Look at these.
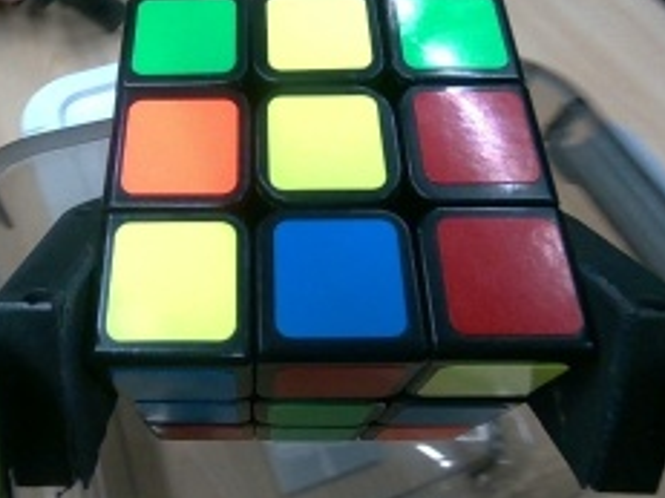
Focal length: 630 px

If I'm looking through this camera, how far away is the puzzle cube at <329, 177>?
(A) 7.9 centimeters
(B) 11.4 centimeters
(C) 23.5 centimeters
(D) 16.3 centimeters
A
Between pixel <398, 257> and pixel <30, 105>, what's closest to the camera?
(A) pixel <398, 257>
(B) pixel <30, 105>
A
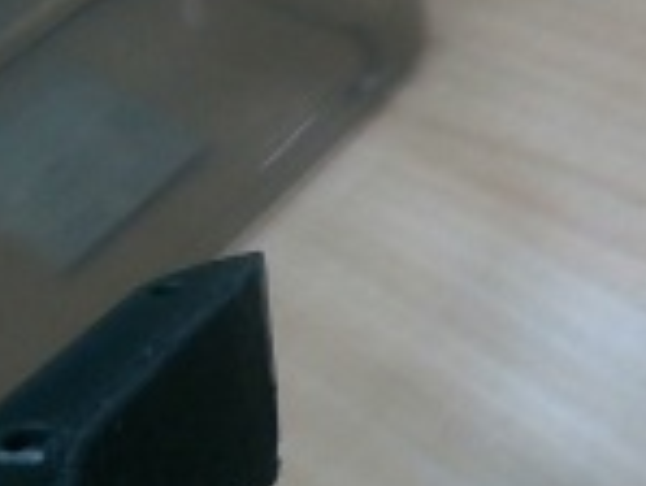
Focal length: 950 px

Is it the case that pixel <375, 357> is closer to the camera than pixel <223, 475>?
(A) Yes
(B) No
B
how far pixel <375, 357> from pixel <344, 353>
0.7 centimeters
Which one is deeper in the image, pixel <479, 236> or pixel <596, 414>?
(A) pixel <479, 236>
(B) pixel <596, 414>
A
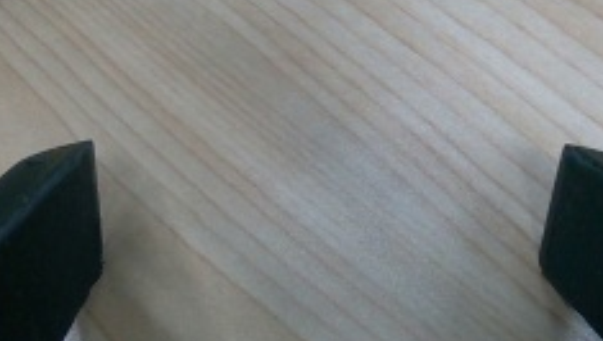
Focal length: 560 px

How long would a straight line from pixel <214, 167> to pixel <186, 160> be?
0.6 centimeters
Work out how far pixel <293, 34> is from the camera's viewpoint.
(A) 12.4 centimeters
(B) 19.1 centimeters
A
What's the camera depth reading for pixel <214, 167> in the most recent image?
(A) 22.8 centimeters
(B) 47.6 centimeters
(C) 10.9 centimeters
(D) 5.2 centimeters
C
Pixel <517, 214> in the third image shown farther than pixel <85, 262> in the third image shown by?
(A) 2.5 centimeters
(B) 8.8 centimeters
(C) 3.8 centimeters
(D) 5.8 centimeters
A
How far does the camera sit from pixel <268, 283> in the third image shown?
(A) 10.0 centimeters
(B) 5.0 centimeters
A
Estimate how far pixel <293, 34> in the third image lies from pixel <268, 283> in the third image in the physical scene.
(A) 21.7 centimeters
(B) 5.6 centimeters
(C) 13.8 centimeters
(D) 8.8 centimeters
B
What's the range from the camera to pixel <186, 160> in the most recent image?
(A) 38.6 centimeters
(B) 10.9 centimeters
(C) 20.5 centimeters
B
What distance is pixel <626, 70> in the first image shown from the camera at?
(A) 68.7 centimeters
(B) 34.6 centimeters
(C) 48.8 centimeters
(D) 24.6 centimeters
C
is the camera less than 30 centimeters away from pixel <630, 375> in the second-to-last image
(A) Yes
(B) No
A
